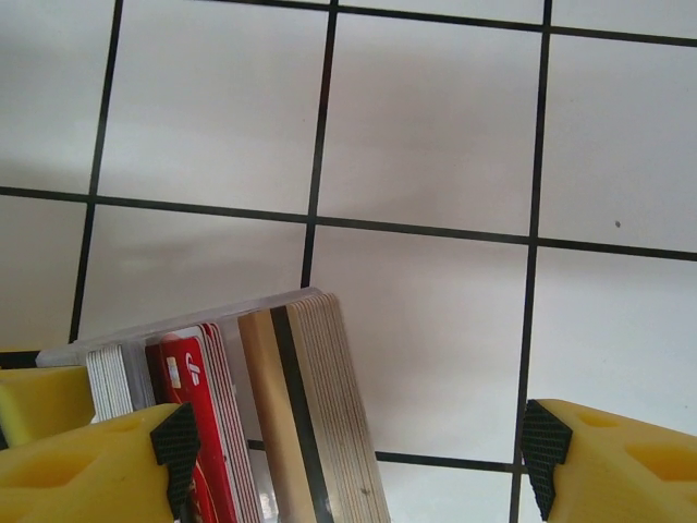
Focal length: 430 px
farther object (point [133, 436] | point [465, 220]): Point [465, 220].
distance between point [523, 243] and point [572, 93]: 74 millimeters.
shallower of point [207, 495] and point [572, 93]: Point [207, 495].
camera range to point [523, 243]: 193 millimeters.
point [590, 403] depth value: 188 millimeters.
